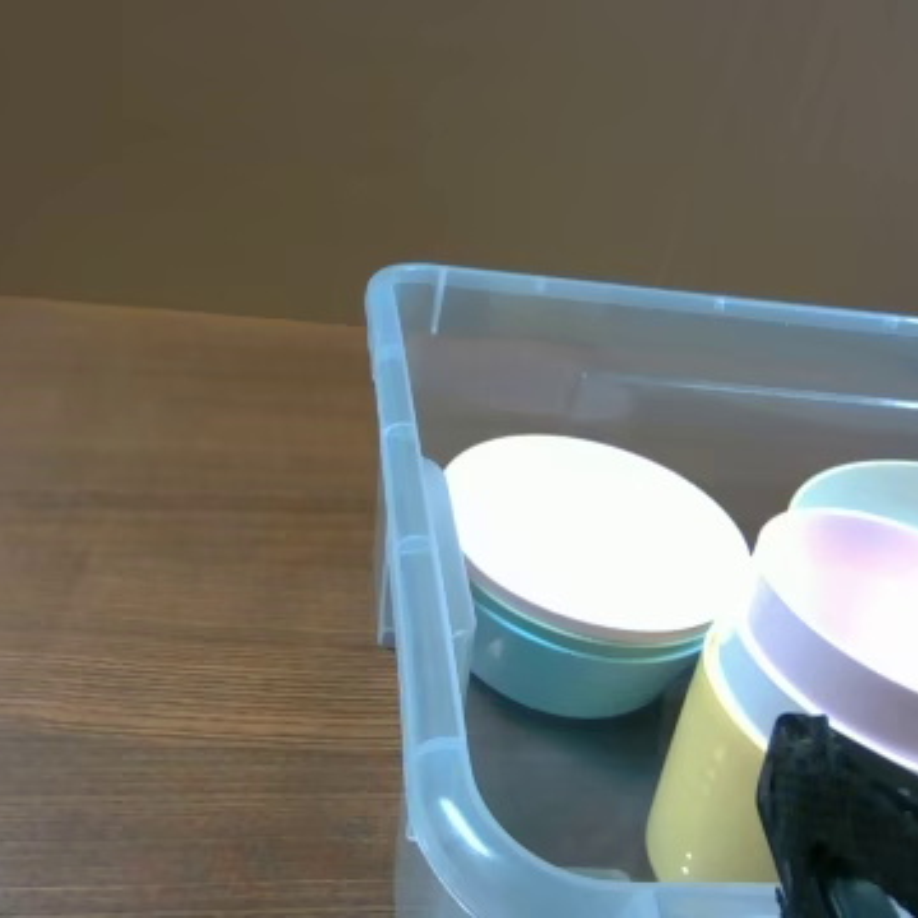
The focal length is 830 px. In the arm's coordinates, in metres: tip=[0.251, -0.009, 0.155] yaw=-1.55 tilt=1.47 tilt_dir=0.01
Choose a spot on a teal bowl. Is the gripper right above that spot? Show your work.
Teal bowl: at (585, 552)
Where the gripper would land: below the picture
Offset right in the picture ≈ 0.090 m
Offset up in the picture ≈ 0.172 m
Picture right, in the arm's axes = (cos(yaw), sin(yaw)) = (cos(-1.55), sin(-1.55)) = (0.021, -1.000)
Picture up, in the arm's axes = (-sin(yaw), cos(yaw)) = (1.000, 0.021)
Move = offset right × picture right + offset up × picture up = 0.090 × (0.021, -1.000) + 0.172 × (1.000, 0.021) = (0.174, -0.086) m
Target = tip + move = (0.251, -0.009) + (0.174, -0.086) = (0.425, -0.095) m
Length of the move = √(0.174² + (-0.086)²) = 0.194 m
Lined up (within 0.02 m)? 0.194 ≥ 0.02, so no
